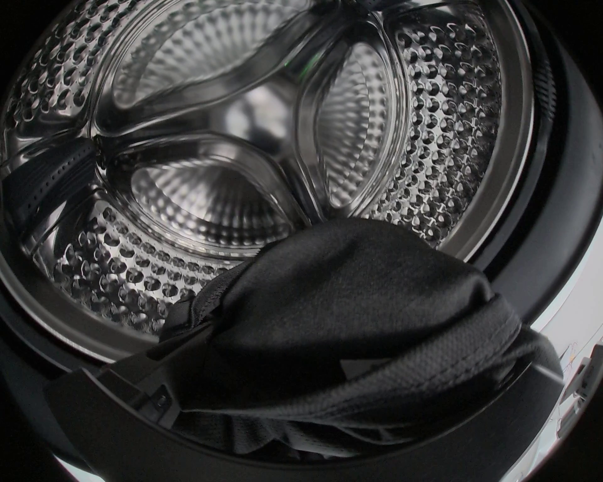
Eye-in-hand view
**For this image, determine the depth of the drum at (207, 206).
A: 23.7 cm B: 52.0 cm**
A

**How far away from the viewer does point (407, 158) sit?
A: 12.6 cm B: 21.8 cm**
B

**What's the range from the camera to point (435, 228)?
A: 17.5 cm B: 64.8 cm C: 33.6 cm D: 124.8 cm**
A

**Which of point (325, 116) and point (326, 192) is at the greater distance from the camera?
A: point (326, 192) B: point (325, 116)**
A

